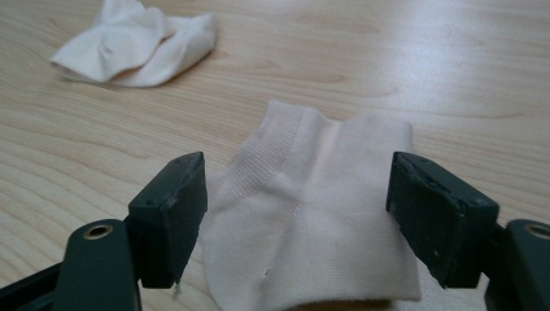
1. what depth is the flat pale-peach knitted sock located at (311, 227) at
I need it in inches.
4.3
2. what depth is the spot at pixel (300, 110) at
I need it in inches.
5.7
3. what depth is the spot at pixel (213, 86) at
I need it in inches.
7.2
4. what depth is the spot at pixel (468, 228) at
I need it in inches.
2.5
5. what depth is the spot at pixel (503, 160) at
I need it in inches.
5.4
